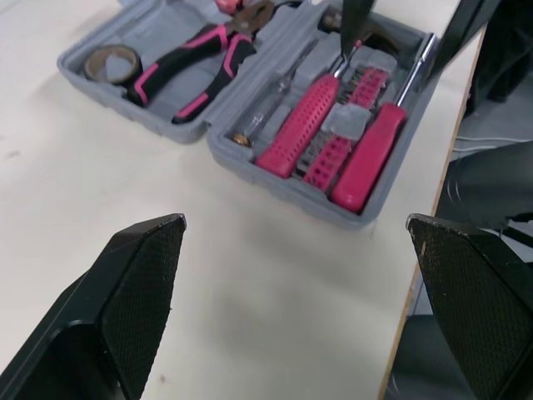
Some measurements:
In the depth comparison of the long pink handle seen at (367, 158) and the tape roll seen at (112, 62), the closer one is the long pink handle.
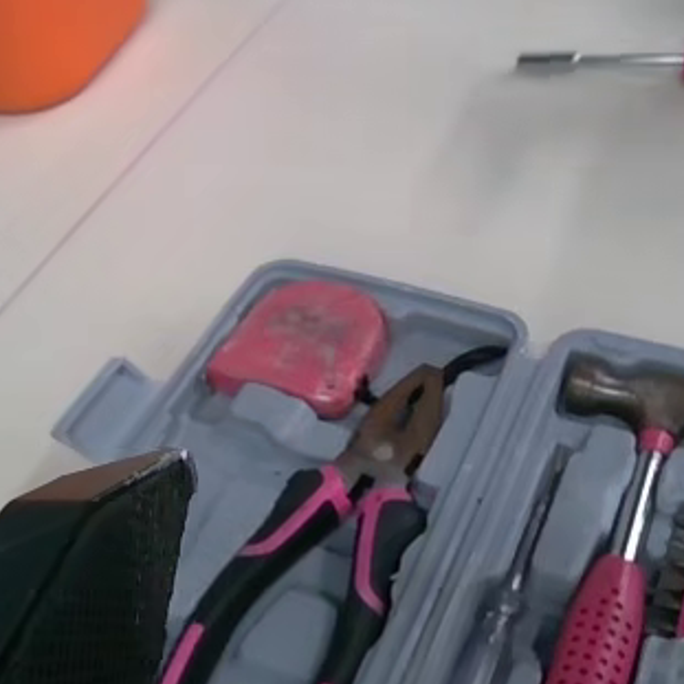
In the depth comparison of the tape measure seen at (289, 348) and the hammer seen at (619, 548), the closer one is the hammer.
